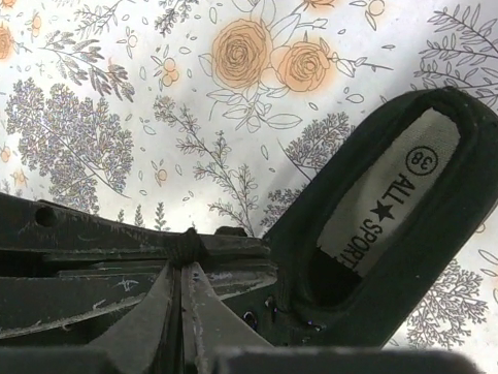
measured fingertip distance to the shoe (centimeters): 11
